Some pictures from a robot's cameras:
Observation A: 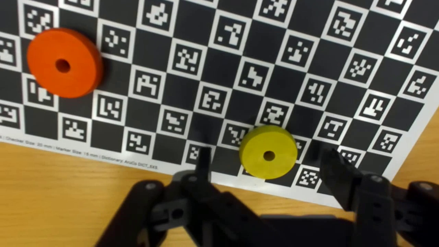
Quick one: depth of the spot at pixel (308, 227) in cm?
9.1 cm
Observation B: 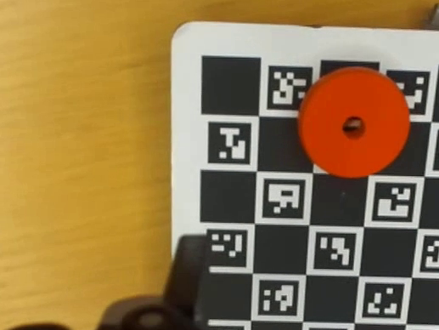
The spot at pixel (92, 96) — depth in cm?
23.5 cm
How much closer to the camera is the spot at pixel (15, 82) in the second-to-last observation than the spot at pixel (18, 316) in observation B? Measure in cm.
11.1 cm
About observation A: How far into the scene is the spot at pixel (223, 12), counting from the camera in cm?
13.5 cm
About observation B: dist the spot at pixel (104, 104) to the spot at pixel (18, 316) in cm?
9.5 cm
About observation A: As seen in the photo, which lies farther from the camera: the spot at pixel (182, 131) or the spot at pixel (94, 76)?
the spot at pixel (182, 131)
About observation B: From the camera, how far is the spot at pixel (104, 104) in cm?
23.6 cm
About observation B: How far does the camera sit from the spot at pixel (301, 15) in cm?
22.5 cm
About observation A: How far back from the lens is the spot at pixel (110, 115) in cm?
15.6 cm
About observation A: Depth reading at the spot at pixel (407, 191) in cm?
11.5 cm
